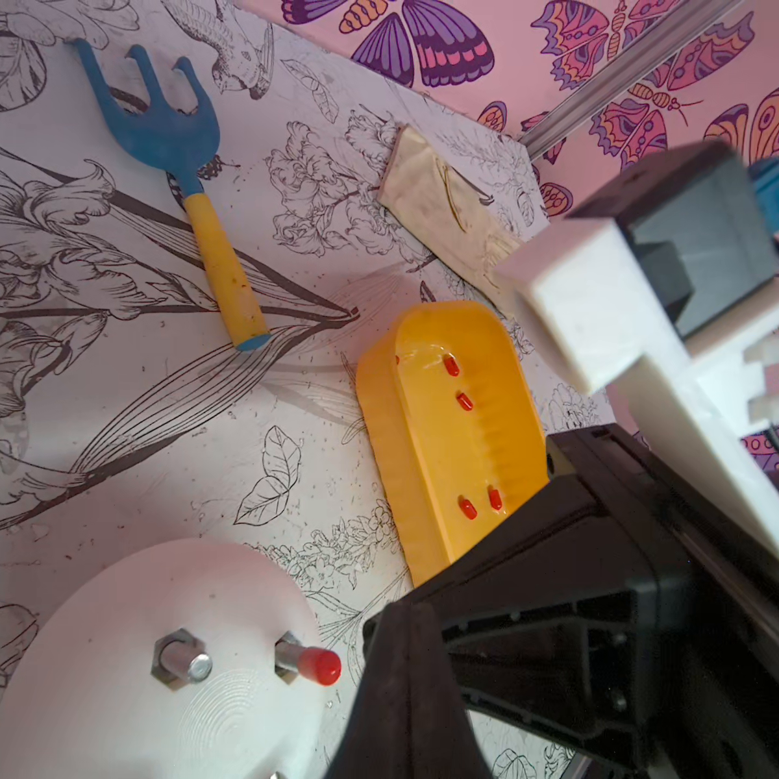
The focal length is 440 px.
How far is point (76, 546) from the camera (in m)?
0.220
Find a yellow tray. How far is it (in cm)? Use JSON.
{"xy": [450, 452], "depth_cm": 41.4}
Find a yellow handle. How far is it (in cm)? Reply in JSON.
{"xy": [230, 285], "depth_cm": 29.0}
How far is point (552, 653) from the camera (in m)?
0.134
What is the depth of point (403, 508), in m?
0.332
